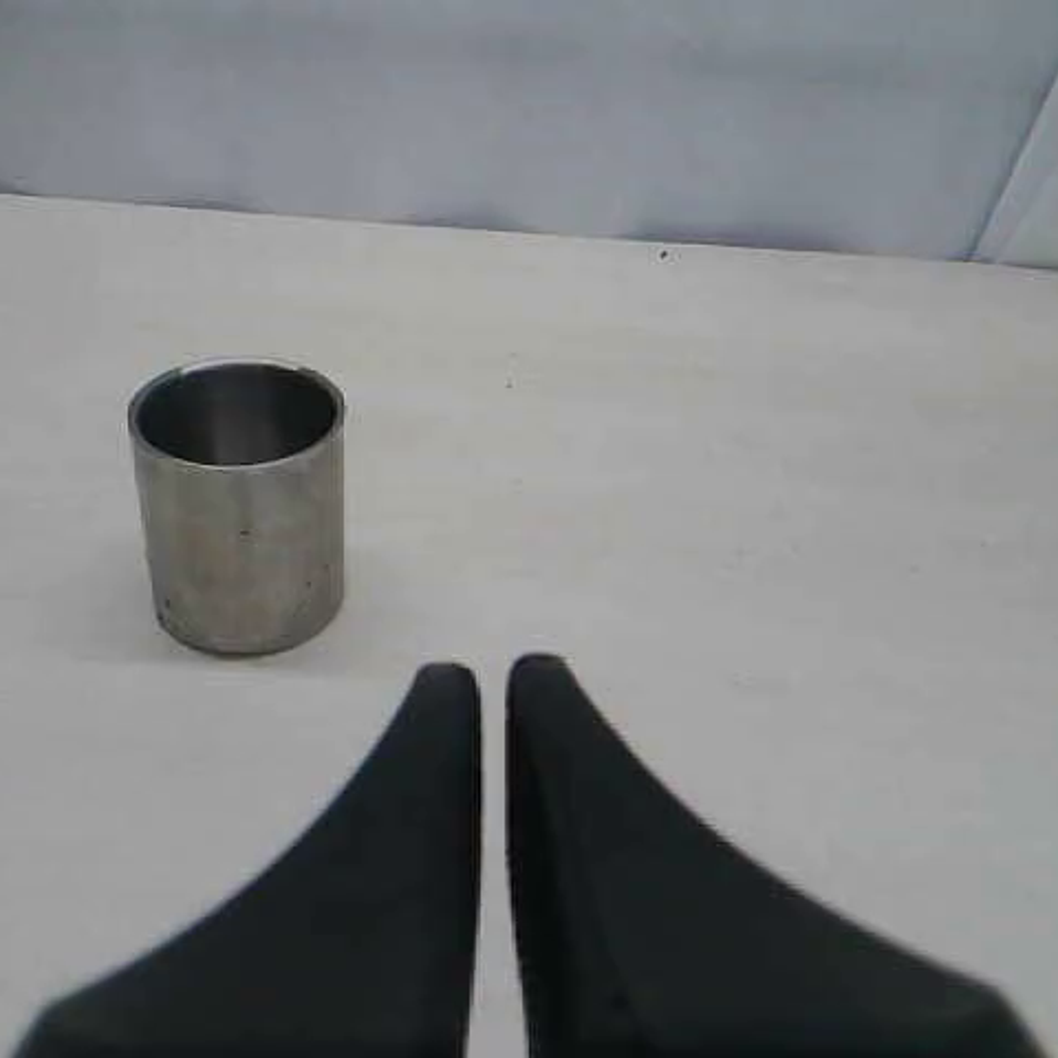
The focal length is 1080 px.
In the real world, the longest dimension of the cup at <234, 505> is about 0.103 meters.
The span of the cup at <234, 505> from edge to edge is 0.065 meters.
